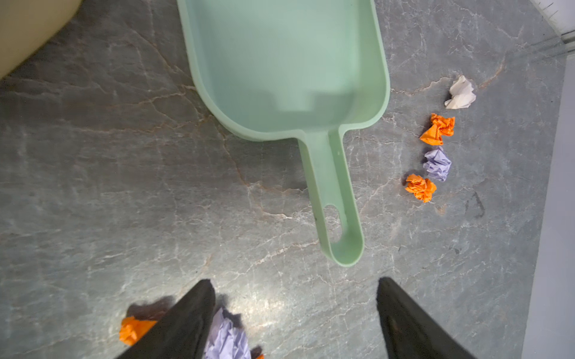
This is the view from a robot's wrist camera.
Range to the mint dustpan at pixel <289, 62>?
15.3 cm
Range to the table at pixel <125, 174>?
11.7 cm
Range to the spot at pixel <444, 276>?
25.1 cm
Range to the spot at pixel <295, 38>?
15.3 cm
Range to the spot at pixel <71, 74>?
10.5 cm
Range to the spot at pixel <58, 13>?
9.5 cm
